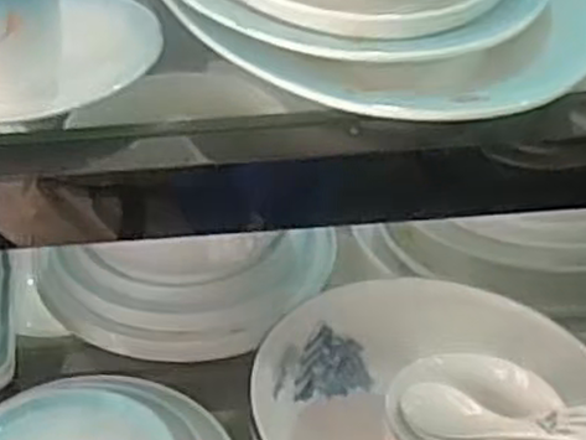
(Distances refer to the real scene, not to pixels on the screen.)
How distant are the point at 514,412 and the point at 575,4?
26.2cm

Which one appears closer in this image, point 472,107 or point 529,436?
point 472,107

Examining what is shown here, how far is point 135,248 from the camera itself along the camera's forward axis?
0.881 m

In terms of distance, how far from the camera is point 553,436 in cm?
61.4

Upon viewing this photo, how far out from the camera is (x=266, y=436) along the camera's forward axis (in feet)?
2.133

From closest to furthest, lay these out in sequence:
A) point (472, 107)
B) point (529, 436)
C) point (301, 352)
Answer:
point (472, 107)
point (529, 436)
point (301, 352)

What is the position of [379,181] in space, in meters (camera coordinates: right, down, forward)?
(0.149, -0.067, 1.684)

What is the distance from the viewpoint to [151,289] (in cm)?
88.7

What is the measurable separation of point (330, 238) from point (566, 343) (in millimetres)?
310

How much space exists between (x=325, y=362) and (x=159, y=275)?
213mm

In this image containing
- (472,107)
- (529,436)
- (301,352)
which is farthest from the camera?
(301,352)

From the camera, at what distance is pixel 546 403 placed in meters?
0.638

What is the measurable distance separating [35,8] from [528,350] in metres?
0.467

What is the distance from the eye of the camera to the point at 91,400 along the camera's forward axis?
747 mm

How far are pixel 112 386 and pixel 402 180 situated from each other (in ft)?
3.325

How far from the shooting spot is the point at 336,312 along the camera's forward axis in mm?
771

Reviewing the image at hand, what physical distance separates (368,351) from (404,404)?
117 millimetres

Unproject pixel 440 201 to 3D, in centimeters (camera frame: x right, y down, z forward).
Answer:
(25.4, -3.1, 168.5)

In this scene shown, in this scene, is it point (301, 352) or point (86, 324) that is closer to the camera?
point (301, 352)

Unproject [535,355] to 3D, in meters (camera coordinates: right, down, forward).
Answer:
(0.187, 0.107, 0.752)

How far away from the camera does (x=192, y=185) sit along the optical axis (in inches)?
37.23

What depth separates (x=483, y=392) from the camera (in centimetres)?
64.6

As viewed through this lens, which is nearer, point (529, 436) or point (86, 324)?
point (529, 436)
